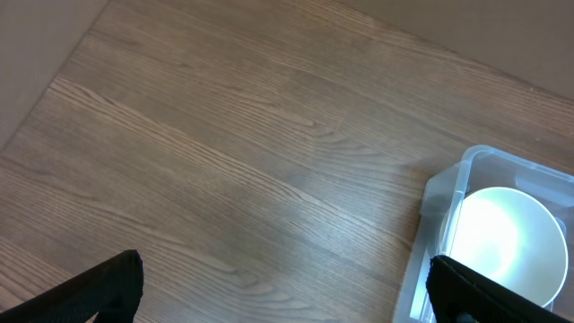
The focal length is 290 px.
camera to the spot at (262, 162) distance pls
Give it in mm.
510 millimetres.
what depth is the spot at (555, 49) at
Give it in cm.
About 47.4 centimetres from the camera.
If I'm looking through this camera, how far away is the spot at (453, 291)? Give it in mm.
82 millimetres from the camera.
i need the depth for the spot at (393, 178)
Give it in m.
About 0.511 metres.
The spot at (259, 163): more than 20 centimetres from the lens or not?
yes
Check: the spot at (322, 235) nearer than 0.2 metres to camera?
no
